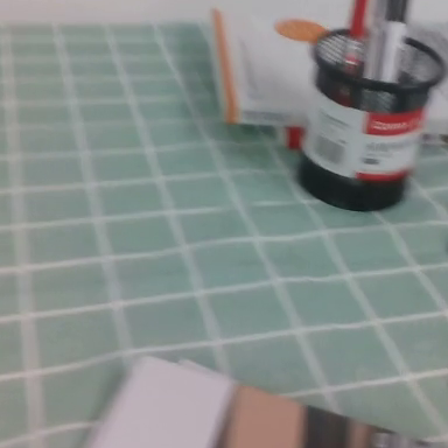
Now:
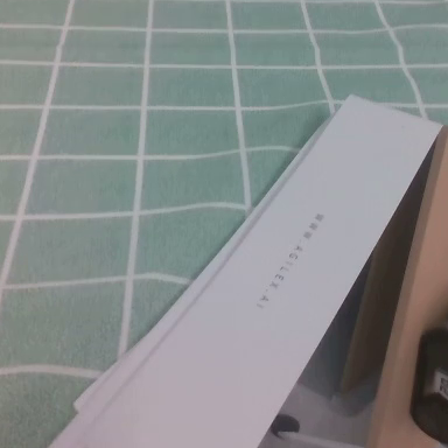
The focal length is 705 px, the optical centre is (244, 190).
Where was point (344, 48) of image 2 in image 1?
[140, 277]
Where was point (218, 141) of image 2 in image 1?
[6, 426]
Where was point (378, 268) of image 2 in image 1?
out of view
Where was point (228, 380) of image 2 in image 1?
out of view
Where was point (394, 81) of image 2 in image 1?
[190, 313]
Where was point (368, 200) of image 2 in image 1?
out of view
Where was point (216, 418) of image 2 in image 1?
out of view
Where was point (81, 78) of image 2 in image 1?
out of view
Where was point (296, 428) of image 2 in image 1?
out of view
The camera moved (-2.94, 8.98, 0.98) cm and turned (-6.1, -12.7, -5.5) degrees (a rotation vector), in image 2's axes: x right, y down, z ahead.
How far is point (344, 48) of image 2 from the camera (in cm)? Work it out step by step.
In image 1: (140, 277)
Lens distortion: small
With the camera's turn undone = (140, 277) rotated by (6.1, 12.7, 5.5) degrees = (293, 198)
Parallax in y = 198 - 48 = 150 px
Pixels from centre = 198 - 190 = 8 px
Depth = (focal length · move down - pixels from centre · move ahead) / parallax = (705 · 8.98 - 8 · 0.98) / 150 = (6330.9 - 7.84) / 150 = 6323.06 / 150 = 42.2 cm
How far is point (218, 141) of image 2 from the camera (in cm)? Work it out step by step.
In image 1: (6, 426)
Lens distortion: small
With the camera's turn undone = (6, 426) rotated by (6.1, 12.7, 5.5) degrees = (158, 321)
Parallax in y = 321 - 141 = 180 px
Pixels from centre = 321 - 190 = 131 px
Depth = (focal length · move down - pixels from centre · move ahead) / parallax = (705 · 8.98 - 131 · 0.98) / 180 = (6330.9 - 128.38) / 180 = 6202.52 / 180 = 34.5 cm
